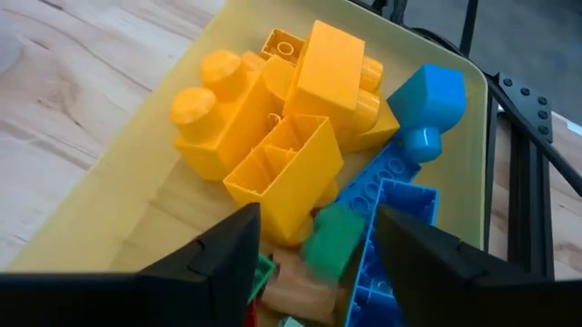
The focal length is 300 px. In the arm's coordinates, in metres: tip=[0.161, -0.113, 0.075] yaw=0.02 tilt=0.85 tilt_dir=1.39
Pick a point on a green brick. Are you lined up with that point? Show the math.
Green brick: pixel (327, 240)
Where the gripper would land if lowered vertically: (282, 251)
Offset right in the picture ≈ 0.022 m
Offset up in the picture ≈ 0.005 m
Picture right, in the arm's axes = (cos(yaw), sin(yaw)) = (cos(0.02), sin(0.02)) = (1.000, 0.020)
Picture up, in the arm's axes = (-sin(yaw), cos(yaw)) = (-0.020, 1.000)
Move = offset right × picture right + offset up × picture up = 0.022 × (1.000, 0.020) + 0.005 × (-0.020, 1.000) = (0.022, 0.005) m
Target = tip + move = (0.161, -0.113) + (0.022, 0.005) = (0.183, -0.108) m
Distance to move = √(0.022² + 0.005²) = 0.023 m
Lined up (within 0.02 m)? 0.023 ≥ 0.02, so no
